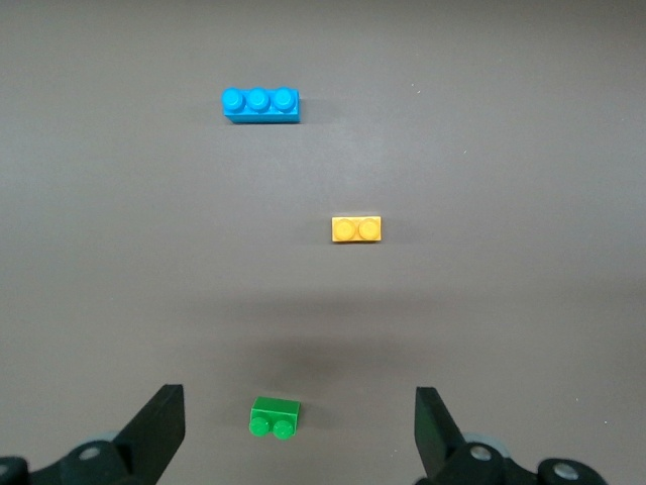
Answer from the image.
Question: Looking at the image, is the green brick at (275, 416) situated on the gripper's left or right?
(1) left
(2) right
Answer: 1

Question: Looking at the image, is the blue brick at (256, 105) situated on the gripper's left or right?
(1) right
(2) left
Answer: 2

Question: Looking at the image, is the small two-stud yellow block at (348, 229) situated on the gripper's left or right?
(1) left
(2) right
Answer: 2

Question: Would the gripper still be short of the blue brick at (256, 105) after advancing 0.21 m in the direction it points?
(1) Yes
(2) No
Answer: 1

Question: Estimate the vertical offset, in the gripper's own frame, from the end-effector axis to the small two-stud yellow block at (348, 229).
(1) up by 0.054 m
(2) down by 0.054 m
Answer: 1

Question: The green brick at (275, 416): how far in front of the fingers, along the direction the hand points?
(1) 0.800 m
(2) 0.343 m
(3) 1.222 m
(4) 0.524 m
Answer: 2

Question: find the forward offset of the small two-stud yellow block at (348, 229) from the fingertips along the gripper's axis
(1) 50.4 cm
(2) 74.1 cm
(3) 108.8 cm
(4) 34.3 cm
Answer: 4

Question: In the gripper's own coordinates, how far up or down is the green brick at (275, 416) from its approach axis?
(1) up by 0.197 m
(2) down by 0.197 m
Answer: 2

